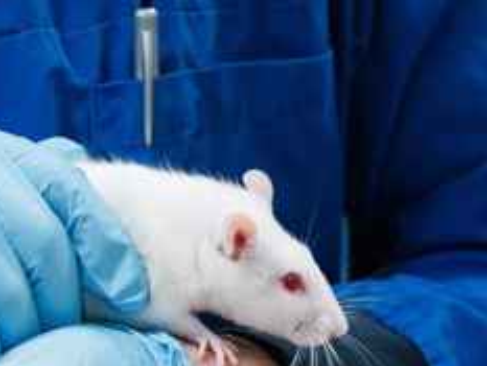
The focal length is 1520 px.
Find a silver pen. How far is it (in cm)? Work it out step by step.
Pixel: (147, 65)
Opposite edges: (145, 9), (149, 145)
Size in the image = √((149 - 145)² + (145 - 9)²) = 136 px
Actual size ≈ 6.2 cm
Depth = focal length · actual size / size in the image = 1520 · 6.2 / 136 = 69.3 cm
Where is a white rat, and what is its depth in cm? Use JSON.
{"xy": [180, 270], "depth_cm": 71.1}
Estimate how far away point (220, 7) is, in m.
0.730
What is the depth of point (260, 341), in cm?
73.1
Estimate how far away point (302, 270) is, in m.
0.716
